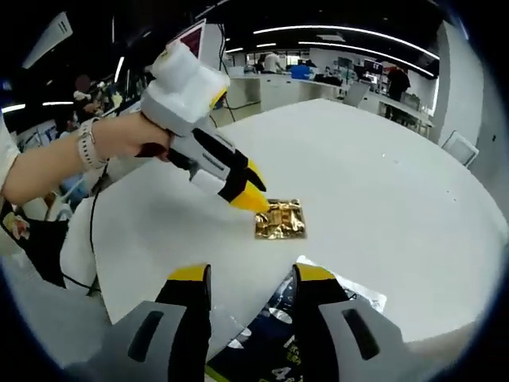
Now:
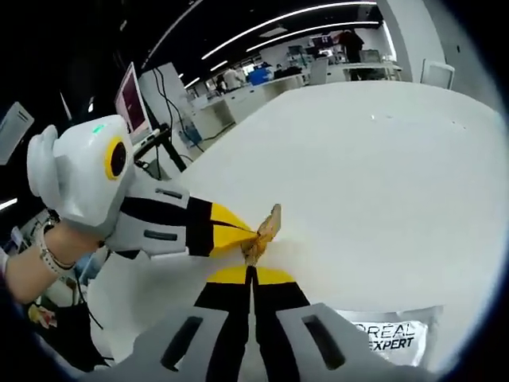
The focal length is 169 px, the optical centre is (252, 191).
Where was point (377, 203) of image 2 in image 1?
[365, 212]
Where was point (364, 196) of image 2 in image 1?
[358, 205]
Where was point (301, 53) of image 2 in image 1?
[348, 67]
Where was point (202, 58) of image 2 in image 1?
[254, 32]
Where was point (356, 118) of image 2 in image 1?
[373, 149]
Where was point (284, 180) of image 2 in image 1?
[305, 170]
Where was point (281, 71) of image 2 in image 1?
[323, 76]
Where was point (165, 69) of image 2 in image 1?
[214, 28]
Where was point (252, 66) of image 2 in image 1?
[297, 58]
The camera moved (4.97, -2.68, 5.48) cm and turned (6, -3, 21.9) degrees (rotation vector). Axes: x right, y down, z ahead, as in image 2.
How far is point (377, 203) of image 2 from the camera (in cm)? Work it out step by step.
Match in image 1: (365, 212)
Lens distortion: too large to triangulate
Depth by eye ≈ 13.7 cm
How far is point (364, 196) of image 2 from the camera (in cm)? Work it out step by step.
Match in image 1: (358, 205)
Lens distortion: too large to triangulate
Depth by eye ≈ 15.0 cm
